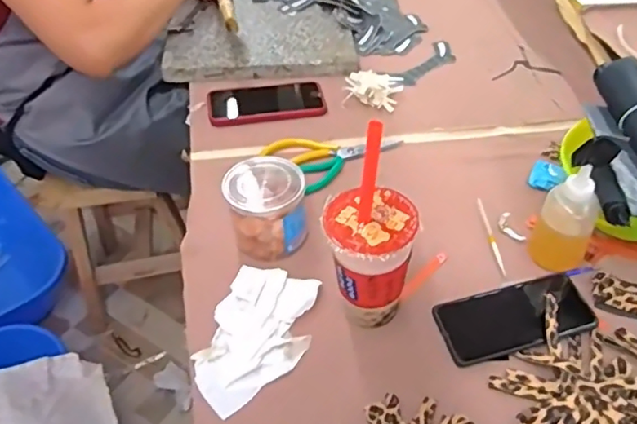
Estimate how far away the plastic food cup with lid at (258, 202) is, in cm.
63.5
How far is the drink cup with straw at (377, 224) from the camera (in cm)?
52.9
